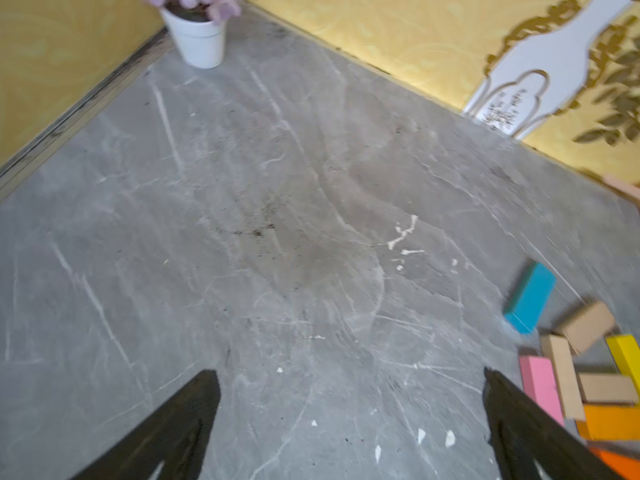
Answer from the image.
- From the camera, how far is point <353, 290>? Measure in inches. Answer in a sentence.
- The depth of point <353, 290> is 11.1 in.
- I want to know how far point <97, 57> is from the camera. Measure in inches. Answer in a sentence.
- The depth of point <97, 57> is 14.1 in.
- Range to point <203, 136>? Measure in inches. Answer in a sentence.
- As far as I can tell, point <203, 136> is 12.7 in from the camera.
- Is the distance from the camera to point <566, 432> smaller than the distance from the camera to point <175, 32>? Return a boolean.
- True
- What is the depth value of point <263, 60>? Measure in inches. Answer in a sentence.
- The image puts point <263, 60> at a depth of 15.2 in.
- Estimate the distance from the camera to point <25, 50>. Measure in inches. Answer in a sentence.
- Measured from the camera, point <25, 50> is 11.5 in away.
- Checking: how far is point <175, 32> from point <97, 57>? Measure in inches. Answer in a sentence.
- The Euclidean distance from point <175, 32> to point <97, 57> measures 4.6 in.
